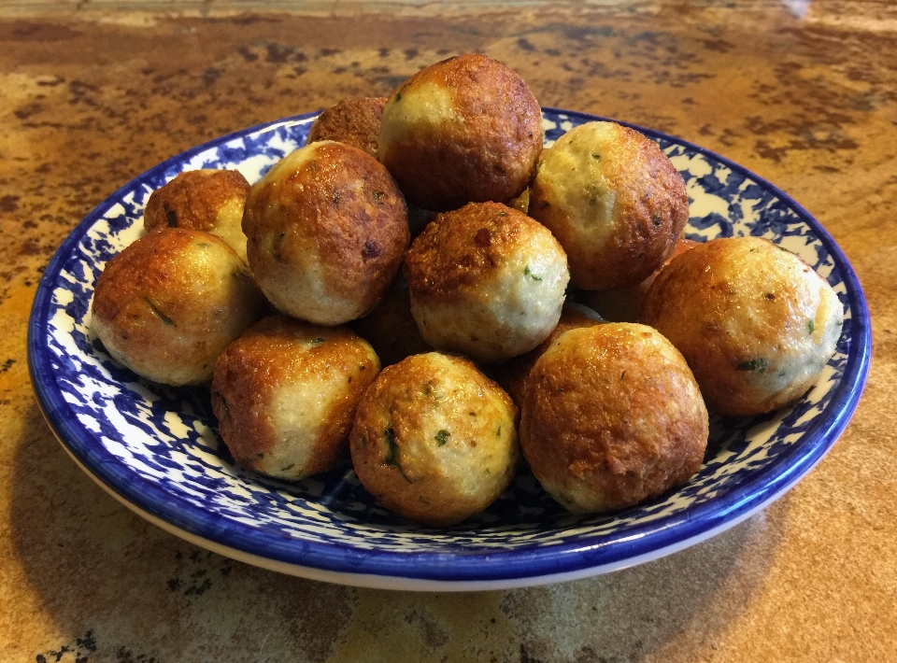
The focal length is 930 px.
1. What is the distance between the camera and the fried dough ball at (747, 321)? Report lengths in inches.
8.8 inches
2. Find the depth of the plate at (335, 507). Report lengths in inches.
9.3 inches
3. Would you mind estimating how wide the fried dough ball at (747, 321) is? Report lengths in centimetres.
4.6 centimetres
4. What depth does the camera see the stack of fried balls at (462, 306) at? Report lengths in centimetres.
22.7 centimetres
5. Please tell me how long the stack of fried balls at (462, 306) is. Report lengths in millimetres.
186 millimetres
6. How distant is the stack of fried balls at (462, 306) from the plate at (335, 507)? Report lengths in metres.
0.061 metres
